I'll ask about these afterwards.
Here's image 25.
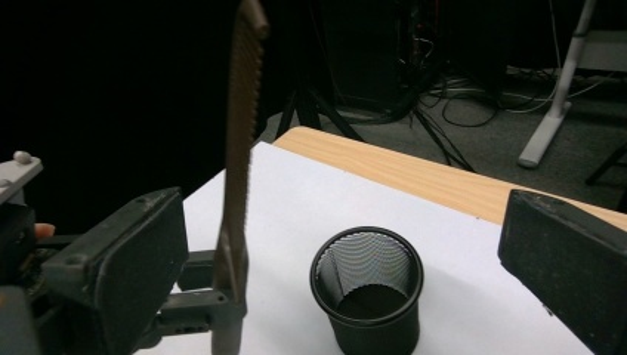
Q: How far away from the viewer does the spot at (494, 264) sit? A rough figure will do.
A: 0.3m
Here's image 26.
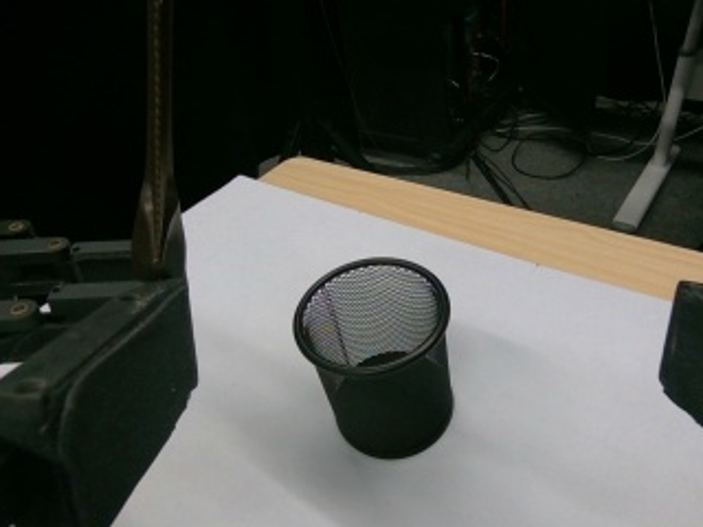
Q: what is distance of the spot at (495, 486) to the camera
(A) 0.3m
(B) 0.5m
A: (A) 0.3m
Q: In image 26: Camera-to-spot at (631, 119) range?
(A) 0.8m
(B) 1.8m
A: (B) 1.8m
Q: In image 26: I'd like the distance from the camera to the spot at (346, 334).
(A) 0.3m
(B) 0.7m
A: (A) 0.3m
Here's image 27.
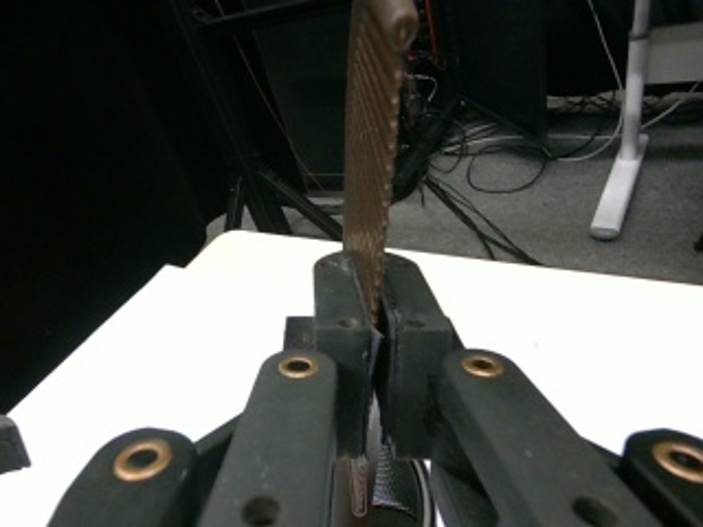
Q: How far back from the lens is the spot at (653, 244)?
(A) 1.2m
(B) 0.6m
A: (A) 1.2m
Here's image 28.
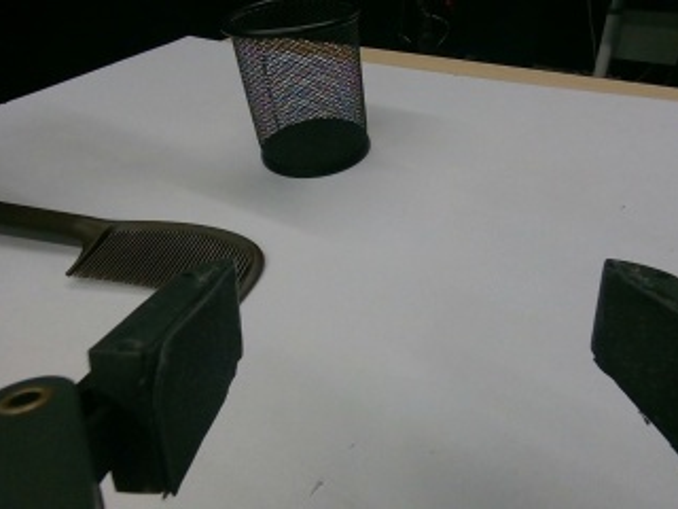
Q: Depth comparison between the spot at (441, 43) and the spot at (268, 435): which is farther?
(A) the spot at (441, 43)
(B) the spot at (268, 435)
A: (A) the spot at (441, 43)
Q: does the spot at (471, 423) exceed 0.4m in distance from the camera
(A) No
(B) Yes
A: (A) No
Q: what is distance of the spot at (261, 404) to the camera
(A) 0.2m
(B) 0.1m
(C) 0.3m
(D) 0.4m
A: (A) 0.2m
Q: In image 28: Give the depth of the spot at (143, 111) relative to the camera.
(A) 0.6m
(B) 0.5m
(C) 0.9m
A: (B) 0.5m
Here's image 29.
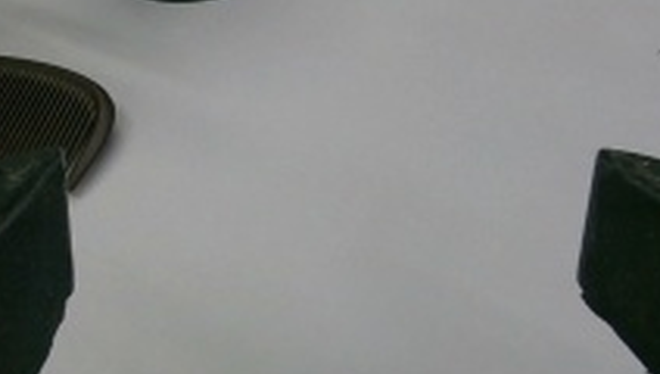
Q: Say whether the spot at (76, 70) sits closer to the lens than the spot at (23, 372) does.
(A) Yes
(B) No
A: (B) No
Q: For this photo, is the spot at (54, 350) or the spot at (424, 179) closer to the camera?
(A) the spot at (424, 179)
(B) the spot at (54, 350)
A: (B) the spot at (54, 350)
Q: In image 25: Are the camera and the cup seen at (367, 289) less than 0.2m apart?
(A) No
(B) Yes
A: (A) No
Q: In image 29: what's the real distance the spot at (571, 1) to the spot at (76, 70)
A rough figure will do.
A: 0.2m
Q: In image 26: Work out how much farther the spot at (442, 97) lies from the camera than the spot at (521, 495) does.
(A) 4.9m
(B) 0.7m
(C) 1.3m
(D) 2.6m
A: (C) 1.3m
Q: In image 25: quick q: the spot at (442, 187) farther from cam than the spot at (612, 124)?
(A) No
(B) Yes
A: (A) No
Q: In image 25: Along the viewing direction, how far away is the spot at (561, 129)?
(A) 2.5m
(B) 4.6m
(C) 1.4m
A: (C) 1.4m
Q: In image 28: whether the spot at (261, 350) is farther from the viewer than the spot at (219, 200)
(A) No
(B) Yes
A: (A) No
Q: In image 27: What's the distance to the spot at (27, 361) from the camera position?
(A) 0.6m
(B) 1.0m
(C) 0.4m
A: (B) 1.0m
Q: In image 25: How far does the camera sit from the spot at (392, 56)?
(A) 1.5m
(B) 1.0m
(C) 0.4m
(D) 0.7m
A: (A) 1.5m
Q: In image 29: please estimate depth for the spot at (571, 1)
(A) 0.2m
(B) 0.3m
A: (B) 0.3m
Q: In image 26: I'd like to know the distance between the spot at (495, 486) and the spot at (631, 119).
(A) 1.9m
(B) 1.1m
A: (A) 1.9m
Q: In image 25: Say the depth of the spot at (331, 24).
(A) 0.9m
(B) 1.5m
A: (B) 1.5m
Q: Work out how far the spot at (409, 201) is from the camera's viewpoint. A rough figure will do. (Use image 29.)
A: 0.2m
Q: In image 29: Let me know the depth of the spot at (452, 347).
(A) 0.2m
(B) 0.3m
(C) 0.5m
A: (A) 0.2m
